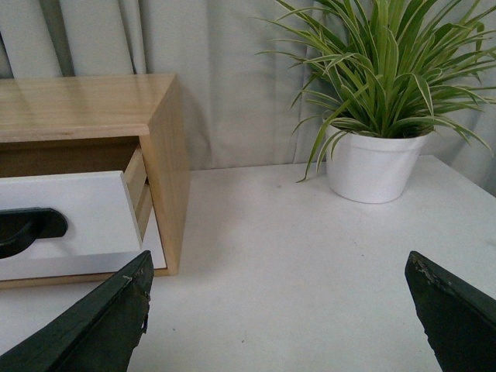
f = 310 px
- How far to the left or right of where the gripper is pointing is the drawer at pixel (105, 204)? Use m. Positive means right.
= -0.122
- lateral offset of the potted plant from the gripper fingers? Use m. Positive means right.
= 0.216
- Compute the depth of the potted plant in camera coordinates. Use m.
= 0.437
